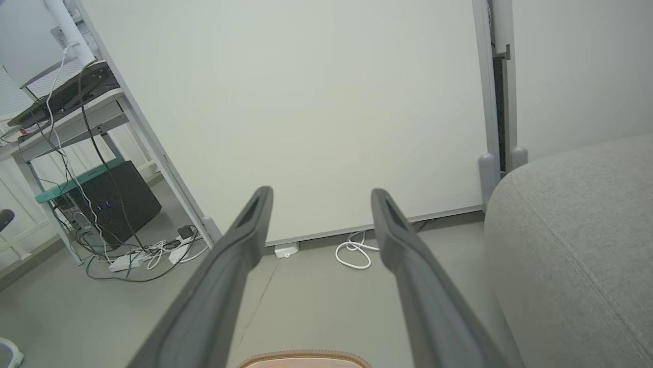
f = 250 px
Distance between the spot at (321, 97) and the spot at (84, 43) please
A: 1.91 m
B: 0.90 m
B
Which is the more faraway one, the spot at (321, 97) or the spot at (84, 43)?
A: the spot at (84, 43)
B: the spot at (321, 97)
A
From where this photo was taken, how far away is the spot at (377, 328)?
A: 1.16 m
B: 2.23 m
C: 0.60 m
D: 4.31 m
C
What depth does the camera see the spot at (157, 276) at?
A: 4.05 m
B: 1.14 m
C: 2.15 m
B
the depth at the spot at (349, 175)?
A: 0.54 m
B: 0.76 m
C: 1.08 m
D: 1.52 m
B
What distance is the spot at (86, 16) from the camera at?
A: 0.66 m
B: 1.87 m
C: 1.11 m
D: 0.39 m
A
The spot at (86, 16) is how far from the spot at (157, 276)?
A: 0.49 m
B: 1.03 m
B
